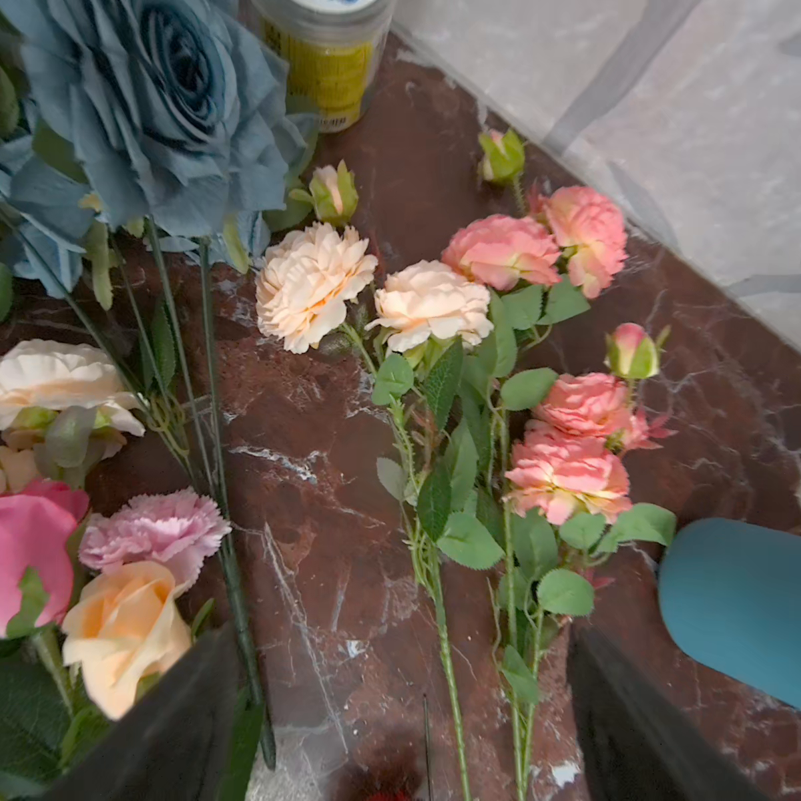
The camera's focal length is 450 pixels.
Input: is the gripper left of the blue rose at x=157, y=85?
A) No
B) Yes
Output: A
Input: Looking across the image horizontally, which side of the gripper fingers is the round sunflower-labelled jar at x=326, y=35 on?
A) left
B) right
Output: A
Input: Depth from the camera, the blue rose at x=157, y=85 as reference: is the round sunflower-labelled jar at x=326, y=35 farther or closer?
A) closer
B) farther
Output: B
